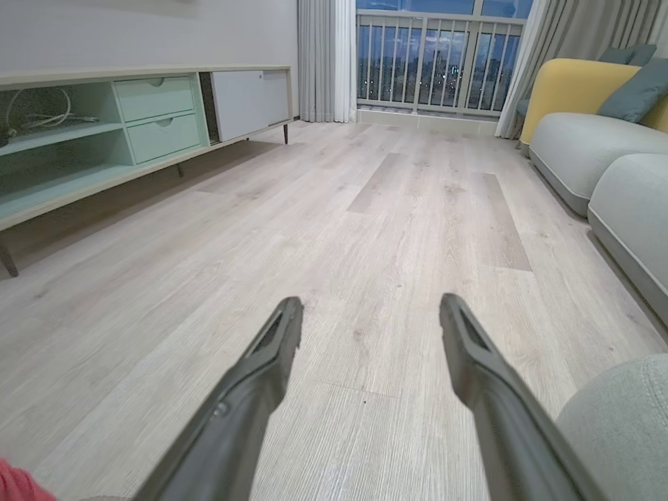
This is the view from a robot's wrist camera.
what is distance between the spot at (234, 253) and the spot at (298, 66)
In m, please. Tell me briefly.
2.90 m
The spot at (463, 71) is how far from the camera? In m, please. Tell me briefly.
I'd estimate 3.59 m.
How far does the spot at (234, 253) lie from the point of view of this shot? In m, please. Tell me briefly.
It's 1.24 m away.
closer to camera: the spot at (298, 66) or the spot at (346, 253)? Tell me briefly.
Should be the spot at (346, 253).
